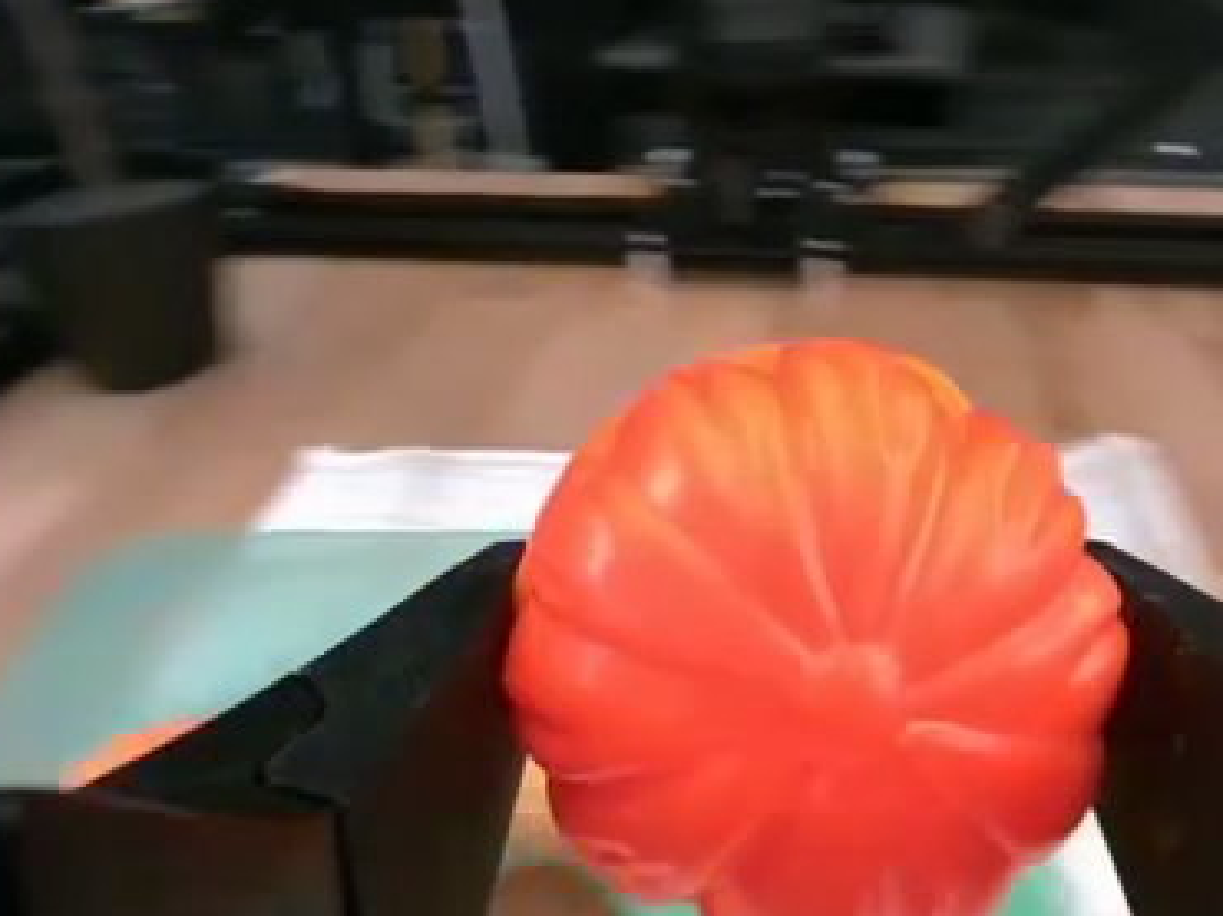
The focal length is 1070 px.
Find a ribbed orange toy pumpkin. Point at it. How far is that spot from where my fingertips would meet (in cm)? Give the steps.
Where the fingertips would meet: at (803, 602), depth ≈ 11.0 cm
Ribbed orange toy pumpkin: at (814, 666), depth ≈ 7.3 cm
Ahead = object depth - fingertip depth = 7.3 - 11.0 = -3.7 cm
Right of the fingertips ≈ -0.3 cm
Down from the fingertips ≈ -0.2 cm
Straight-line distance = √(ahead² + right² + down²) = √((-3.7)² + (-0.3)² + (-0.2)²) = 3.7 cm
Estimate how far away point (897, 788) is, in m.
0.07
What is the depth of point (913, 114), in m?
0.90
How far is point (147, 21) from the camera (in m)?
1.88
